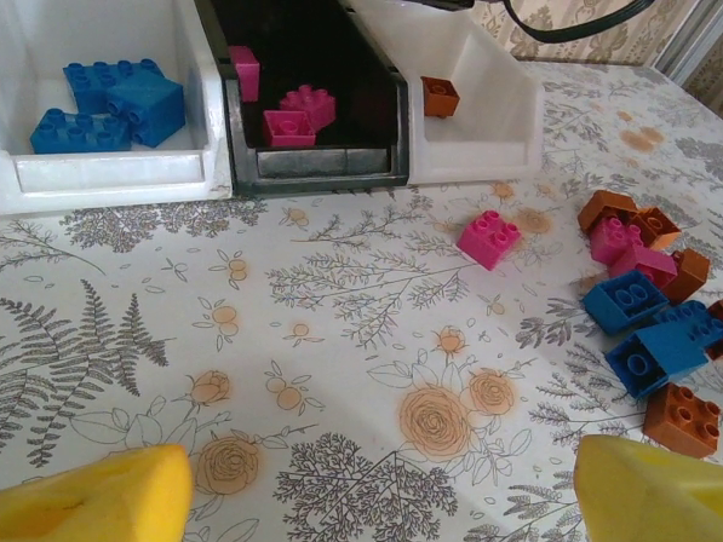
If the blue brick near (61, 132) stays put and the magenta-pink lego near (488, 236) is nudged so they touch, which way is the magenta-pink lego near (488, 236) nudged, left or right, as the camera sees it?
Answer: left
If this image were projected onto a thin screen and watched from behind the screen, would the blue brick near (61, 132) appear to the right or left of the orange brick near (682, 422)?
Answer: right
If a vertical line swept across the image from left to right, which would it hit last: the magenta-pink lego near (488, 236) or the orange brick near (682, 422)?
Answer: the orange brick
